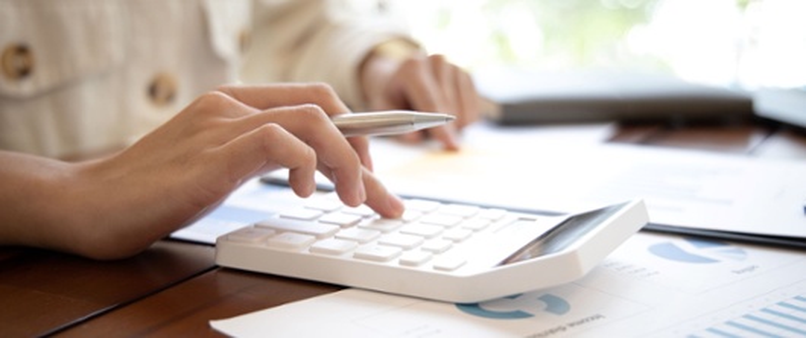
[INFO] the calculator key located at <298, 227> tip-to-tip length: 3.1 centimeters
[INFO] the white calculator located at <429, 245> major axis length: 15.7 centimeters
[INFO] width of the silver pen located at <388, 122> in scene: 0.9 centimeters
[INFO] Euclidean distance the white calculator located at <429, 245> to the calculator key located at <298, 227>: 5.7 centimeters
